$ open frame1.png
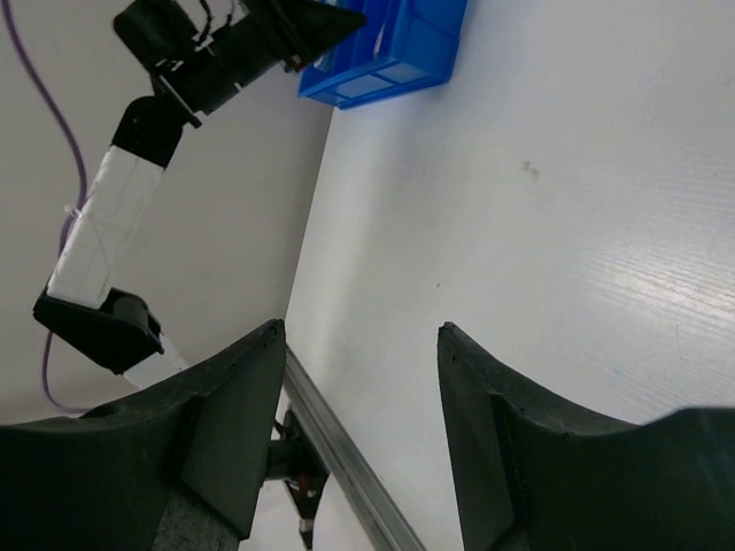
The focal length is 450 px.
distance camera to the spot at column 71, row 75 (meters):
0.71
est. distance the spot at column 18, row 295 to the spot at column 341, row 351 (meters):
0.57
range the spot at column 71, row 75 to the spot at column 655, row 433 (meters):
0.91
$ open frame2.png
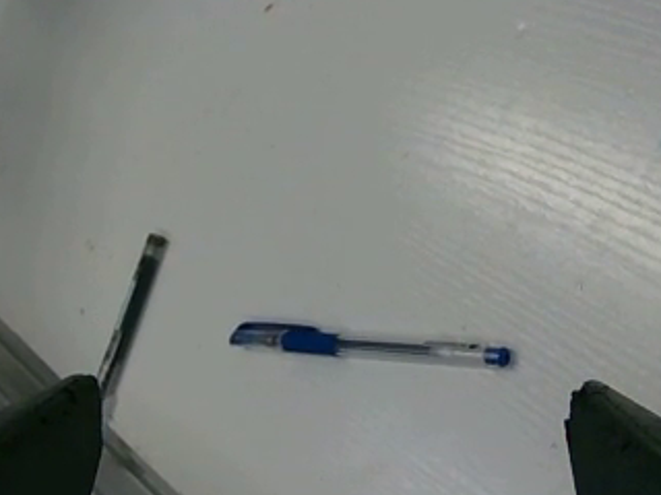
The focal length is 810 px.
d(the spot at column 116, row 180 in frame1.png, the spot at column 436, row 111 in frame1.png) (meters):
0.37
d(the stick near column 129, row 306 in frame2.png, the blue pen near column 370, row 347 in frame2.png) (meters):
0.17
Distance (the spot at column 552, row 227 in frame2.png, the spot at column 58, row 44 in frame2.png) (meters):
0.37
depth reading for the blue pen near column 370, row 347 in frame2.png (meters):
0.36
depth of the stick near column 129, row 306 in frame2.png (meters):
0.46
